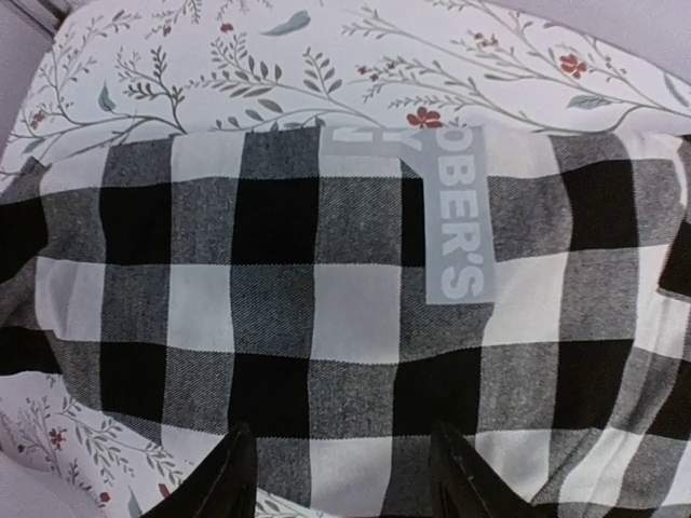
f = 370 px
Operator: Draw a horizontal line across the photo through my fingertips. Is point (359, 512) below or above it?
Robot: below
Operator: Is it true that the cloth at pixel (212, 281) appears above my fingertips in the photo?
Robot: yes
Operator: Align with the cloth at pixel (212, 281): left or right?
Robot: left
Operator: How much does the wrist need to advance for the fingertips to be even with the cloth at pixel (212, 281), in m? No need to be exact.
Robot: about 0.07 m
